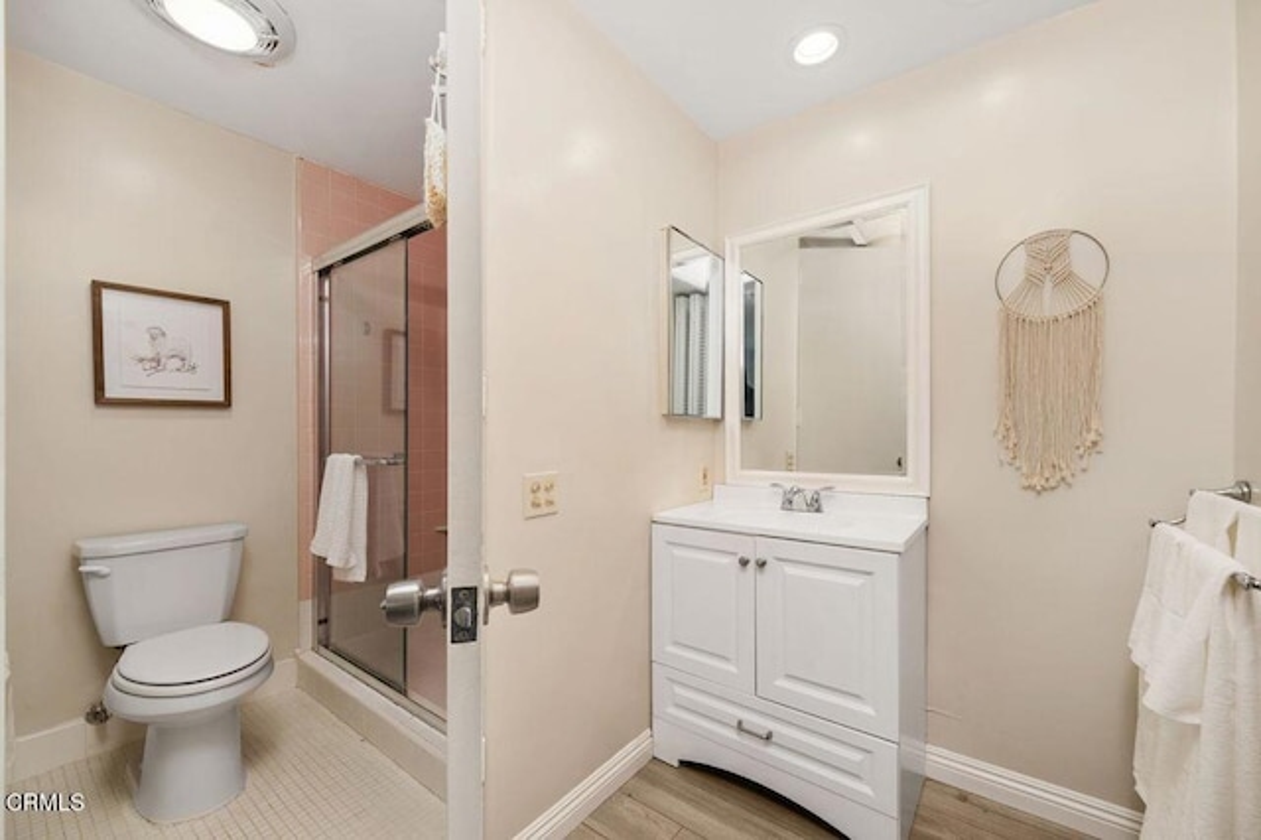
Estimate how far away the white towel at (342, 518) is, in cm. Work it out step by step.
Opposite edges: (340, 453), (339, 581)
Physical span ≈ 38.5 cm
Span in pixels = √((340 - 339)² + (581 - 453)²) = 128 px
Focal length ≈ 500 px
Depth = focal length · physical span / span in pixels = 500 · 38.5 / 128 = 150.4 cm
